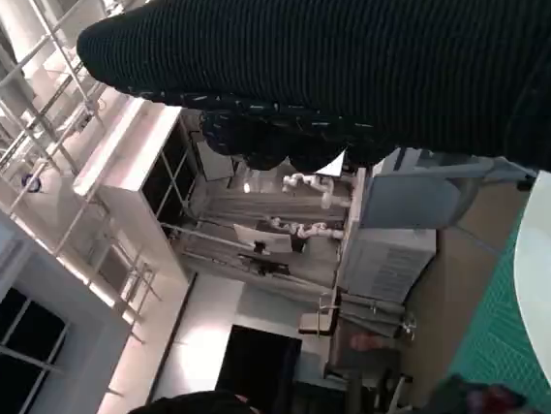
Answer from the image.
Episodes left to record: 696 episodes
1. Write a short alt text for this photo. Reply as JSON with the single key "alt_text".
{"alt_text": "A tilted view of an indoor workspace with white jointed equipment, metal frames and a dark ribbed object across the top."}
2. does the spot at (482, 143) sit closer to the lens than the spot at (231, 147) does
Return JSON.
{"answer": true}
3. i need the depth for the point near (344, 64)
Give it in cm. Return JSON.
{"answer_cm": 6.0}
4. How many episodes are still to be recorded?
There are 696 episodes left to record.
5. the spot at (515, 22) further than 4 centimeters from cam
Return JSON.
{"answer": true}
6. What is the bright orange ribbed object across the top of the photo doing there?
The ribbed object across the top is black, not orange, and it blocks part of the view.
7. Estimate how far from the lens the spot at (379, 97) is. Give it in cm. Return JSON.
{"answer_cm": 6.0}
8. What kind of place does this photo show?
An indoor workspace or lab
